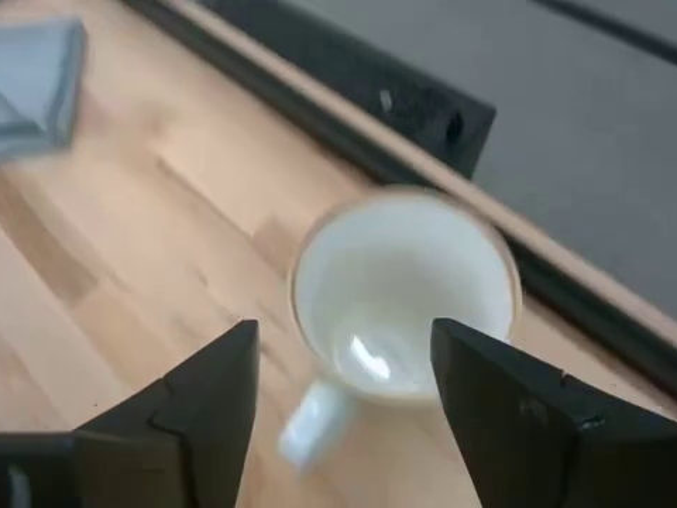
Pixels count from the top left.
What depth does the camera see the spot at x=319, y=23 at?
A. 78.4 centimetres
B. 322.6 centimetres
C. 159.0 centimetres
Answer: A
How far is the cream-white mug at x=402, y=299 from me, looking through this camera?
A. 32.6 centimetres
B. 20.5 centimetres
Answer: B
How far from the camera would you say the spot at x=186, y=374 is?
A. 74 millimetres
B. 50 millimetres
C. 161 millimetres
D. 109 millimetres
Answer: A
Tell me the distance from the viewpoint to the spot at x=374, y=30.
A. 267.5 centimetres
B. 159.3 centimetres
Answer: B
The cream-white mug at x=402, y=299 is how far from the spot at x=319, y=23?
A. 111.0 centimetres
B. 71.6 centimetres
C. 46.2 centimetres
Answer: B
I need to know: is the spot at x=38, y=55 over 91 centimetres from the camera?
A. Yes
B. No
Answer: B
